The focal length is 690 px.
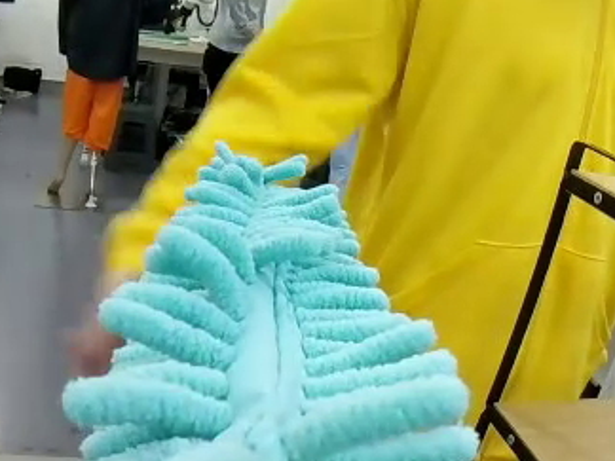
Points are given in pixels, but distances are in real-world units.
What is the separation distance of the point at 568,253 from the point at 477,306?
12.7cm

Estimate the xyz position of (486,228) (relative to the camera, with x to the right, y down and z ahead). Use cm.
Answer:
(17.3, -0.2, 64.8)

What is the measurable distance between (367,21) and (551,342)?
40.3 centimetres

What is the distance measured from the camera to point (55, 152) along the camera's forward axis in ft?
14.075

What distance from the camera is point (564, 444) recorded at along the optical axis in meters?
0.452

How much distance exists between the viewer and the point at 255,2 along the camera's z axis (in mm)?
3160

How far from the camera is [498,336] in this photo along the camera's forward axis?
68.9cm

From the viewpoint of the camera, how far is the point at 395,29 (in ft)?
1.951

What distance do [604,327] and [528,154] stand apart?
0.301 m

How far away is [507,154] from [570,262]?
0.534 feet

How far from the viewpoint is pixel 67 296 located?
2.634 metres

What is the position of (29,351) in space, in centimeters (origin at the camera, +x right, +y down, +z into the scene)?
(-95.6, 42.1, 221.8)

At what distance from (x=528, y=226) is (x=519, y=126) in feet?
0.327

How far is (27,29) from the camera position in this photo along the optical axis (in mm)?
5634

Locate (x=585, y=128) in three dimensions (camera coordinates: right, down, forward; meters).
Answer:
(0.278, -0.101, 0.643)

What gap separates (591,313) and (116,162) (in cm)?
391.6

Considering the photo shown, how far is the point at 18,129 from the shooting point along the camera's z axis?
15.369 ft

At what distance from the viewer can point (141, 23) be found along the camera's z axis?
11.166ft
